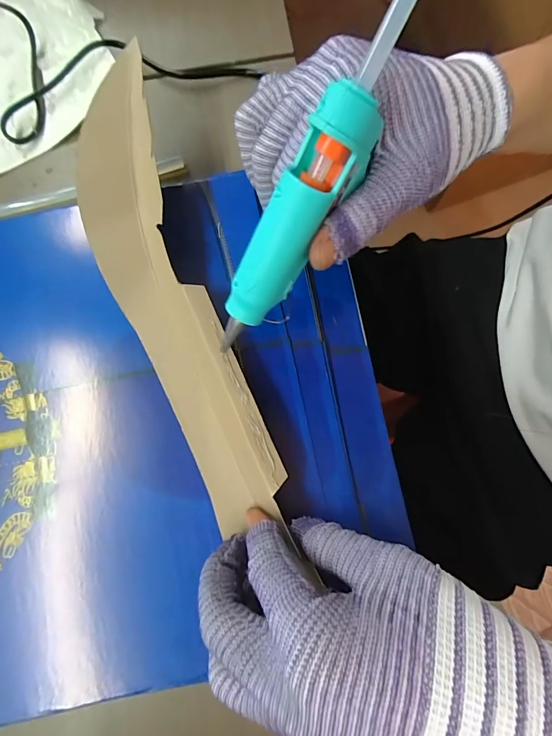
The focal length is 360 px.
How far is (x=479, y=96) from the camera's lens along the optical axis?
16.4 cm

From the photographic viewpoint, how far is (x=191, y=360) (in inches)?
8.16

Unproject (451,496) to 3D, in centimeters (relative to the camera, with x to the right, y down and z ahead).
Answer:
(19.8, 14.4, 40.9)

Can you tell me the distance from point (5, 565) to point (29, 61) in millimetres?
349

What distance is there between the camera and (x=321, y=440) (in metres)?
0.221

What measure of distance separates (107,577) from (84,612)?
19 millimetres

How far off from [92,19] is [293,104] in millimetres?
236

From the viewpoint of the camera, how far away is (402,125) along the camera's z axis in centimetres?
15.3

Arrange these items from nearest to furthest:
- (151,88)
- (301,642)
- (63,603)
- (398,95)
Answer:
(301,642), (398,95), (63,603), (151,88)

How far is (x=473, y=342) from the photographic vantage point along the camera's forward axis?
0.394 meters

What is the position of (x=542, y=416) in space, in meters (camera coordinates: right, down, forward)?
(0.236, 0.043, 0.322)

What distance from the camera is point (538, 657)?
12.1 cm

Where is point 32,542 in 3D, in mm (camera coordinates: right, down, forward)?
(-136, 98, 203)

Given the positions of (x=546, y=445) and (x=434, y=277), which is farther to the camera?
(x=434, y=277)

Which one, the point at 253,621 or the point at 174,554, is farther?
the point at 174,554

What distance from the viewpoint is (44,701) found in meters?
0.185

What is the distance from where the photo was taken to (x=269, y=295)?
16.7 centimetres

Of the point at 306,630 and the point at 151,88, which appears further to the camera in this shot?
the point at 151,88

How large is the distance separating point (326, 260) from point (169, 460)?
0.142 m

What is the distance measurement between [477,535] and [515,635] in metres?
0.319

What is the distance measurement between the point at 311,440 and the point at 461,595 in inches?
4.18

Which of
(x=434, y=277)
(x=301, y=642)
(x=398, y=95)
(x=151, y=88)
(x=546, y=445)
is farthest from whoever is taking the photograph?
(x=434, y=277)

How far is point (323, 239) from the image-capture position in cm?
15.5
